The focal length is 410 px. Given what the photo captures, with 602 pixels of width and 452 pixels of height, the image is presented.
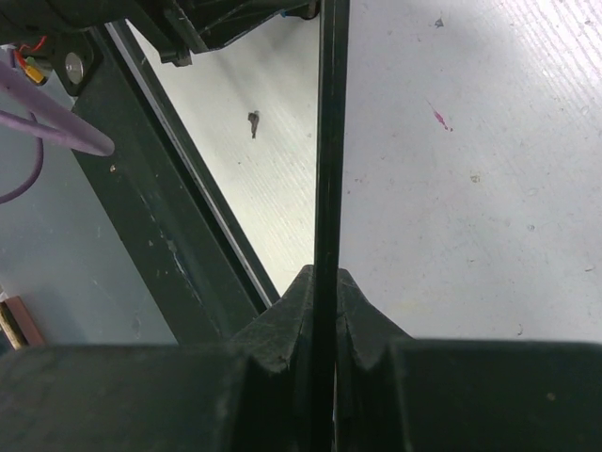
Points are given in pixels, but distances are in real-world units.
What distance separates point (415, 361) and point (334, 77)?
65 millimetres

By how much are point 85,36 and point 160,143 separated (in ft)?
0.43

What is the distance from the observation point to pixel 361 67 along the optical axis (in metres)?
0.27

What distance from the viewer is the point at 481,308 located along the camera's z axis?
0.26 m

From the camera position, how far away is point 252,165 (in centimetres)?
34.0

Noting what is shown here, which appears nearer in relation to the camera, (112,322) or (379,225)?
(379,225)

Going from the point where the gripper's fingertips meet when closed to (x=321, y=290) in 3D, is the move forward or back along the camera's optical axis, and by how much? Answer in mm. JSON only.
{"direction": "back", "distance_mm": 57}

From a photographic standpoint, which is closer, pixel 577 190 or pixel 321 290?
pixel 321 290

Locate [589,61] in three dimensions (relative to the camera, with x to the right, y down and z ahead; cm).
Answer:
(14.7, -8.4, 19.5)

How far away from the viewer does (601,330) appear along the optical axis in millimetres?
220

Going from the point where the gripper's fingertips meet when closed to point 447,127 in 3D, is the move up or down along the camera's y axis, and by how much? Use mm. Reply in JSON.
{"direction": "up", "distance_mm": 78}

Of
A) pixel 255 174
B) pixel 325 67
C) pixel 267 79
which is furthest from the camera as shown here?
pixel 255 174

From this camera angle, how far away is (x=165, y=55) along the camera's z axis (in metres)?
0.24

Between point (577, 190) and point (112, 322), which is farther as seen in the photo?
point (112, 322)

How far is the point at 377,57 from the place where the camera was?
0.26 metres

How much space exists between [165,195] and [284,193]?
145 mm

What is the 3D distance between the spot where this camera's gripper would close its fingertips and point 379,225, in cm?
14.6

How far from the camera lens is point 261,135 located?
0.33 metres

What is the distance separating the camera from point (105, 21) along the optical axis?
0.22 meters

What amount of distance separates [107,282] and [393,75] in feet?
1.39

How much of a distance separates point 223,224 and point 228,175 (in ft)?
0.15

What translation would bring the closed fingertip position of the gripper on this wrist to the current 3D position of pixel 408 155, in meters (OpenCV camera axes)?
(0.062, -0.064, 0.112)

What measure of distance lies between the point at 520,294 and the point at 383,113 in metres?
0.14

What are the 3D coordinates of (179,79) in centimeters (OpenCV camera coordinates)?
(-10.6, -12.8, 36.4)

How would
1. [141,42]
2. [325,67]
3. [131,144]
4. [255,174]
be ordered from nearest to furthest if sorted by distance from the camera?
[325,67] → [255,174] → [141,42] → [131,144]

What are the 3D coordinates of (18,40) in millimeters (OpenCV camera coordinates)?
(-150, -99, 227)

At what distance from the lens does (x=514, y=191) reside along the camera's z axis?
23.0 centimetres
